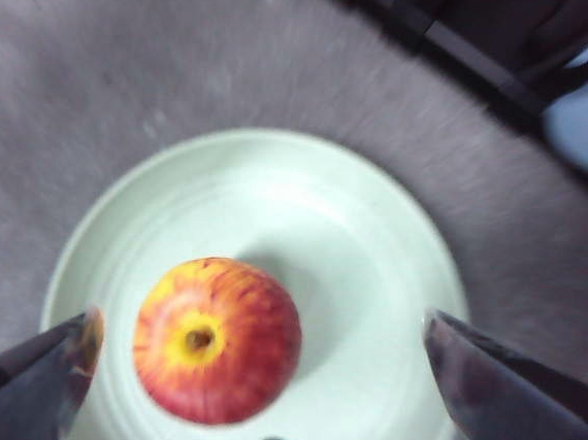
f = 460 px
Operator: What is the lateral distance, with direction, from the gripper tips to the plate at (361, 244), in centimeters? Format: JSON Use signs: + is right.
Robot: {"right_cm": 4.9}
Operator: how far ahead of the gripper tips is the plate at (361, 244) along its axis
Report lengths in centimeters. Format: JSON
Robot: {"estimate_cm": 10.5}
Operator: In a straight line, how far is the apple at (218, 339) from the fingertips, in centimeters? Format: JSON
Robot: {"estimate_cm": 3.9}
